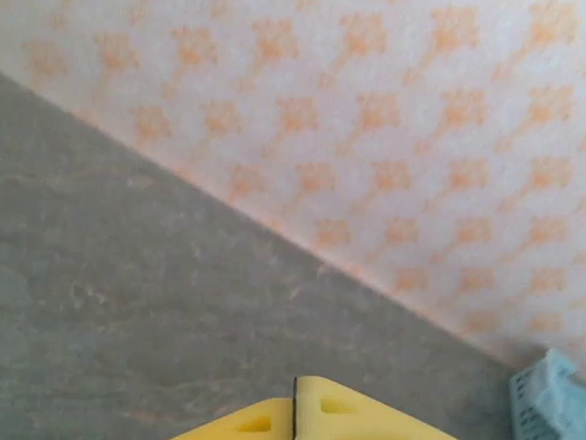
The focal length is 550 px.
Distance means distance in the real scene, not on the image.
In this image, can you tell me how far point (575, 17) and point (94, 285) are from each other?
21.66 inches

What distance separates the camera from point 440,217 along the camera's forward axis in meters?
0.726

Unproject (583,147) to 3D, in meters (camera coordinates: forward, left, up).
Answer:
(0.632, -0.336, 0.084)

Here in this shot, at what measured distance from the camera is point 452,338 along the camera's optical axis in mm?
842

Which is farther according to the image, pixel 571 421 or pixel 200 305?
pixel 571 421

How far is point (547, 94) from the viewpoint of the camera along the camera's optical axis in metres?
0.595

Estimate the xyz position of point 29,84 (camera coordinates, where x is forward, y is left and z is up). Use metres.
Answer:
(0.655, 0.319, 0.164)

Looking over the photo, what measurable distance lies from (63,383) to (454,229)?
0.507m

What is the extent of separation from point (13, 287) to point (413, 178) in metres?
0.465

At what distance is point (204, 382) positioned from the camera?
558 millimetres

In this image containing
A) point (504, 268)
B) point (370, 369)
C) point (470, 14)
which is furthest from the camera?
point (504, 268)

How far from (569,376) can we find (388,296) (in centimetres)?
30.4

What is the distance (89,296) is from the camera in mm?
541

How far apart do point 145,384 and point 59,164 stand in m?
0.268

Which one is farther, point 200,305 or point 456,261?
point 456,261

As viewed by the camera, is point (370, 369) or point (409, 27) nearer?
point (409, 27)

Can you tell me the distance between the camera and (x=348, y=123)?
0.652m

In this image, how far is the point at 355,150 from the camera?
67.4 cm

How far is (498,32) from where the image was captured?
559 millimetres

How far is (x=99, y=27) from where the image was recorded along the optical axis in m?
0.610

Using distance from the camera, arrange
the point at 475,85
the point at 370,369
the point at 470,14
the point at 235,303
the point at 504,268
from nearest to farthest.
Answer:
1. the point at 470,14
2. the point at 475,85
3. the point at 235,303
4. the point at 370,369
5. the point at 504,268

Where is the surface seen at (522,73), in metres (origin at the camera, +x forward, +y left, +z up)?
(0.585, -0.246, 0.157)

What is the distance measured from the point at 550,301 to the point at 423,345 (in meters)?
0.198
